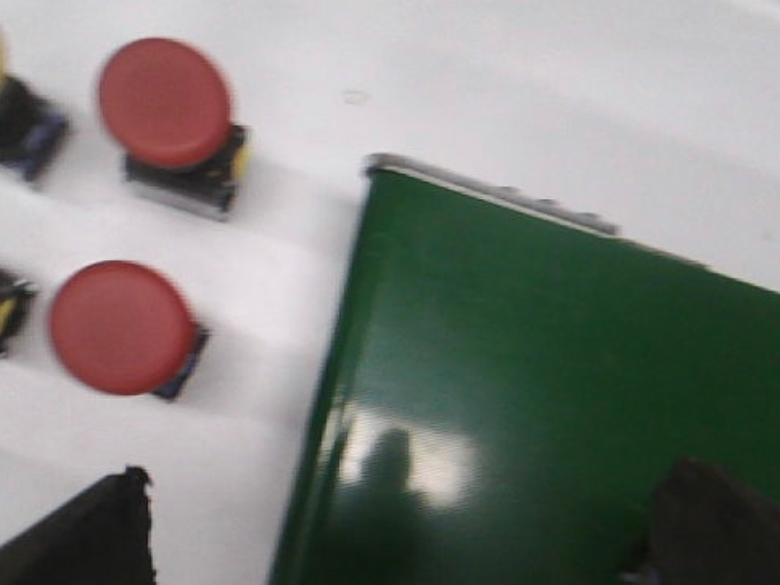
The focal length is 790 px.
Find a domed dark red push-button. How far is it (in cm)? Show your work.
Pixel: (127, 336)
Opposite edges: (97, 387), (155, 271)
Span in pixels = √((155 − 97)² + (387 − 271)²) = 130 px
Actual span ≈ 3.6 cm
Depth = focal length × actual span / span in pixels = 790 × 3.6 / 130 = 21.9 cm
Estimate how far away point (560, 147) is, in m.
0.326
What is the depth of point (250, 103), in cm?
30.6
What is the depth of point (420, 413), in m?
0.235
